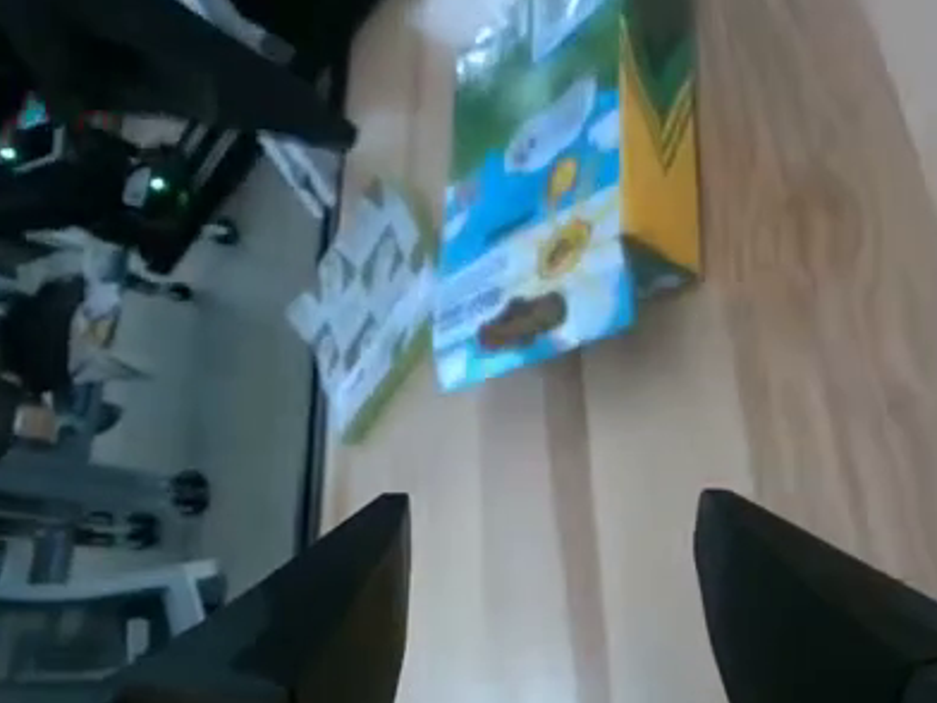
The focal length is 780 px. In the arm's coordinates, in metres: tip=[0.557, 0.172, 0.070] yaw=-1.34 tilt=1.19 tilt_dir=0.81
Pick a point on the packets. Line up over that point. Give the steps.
Packets: pixel (548, 185)
Going straight down, the gripper lands at: (806, 596)
Error right in the picture: about -0.021 m
Error up in the picture: about 0.099 m
Picture right, in the arm's axes = (cos(yaw), sin(yaw)) = (cos(-1.34), sin(-1.34)) = (0.229, -0.973)
Picture up, in the arm's axes = (-sin(yaw), cos(yaw)) = (0.973, 0.229)
Move = error right * picture right + error up * picture up = -0.021 * (0.229, -0.973) + 0.099 * (0.973, 0.229) = (0.092, 0.043) m
New position = tip + move = (0.557, 0.172) + (0.092, 0.043) = (0.649, 0.215) m
Distance to move = sqrt(0.092^2 + 0.043^2) = 0.102 m
Lined up before moving (within 0.02 m)? 0.102 >= 0.02, so no
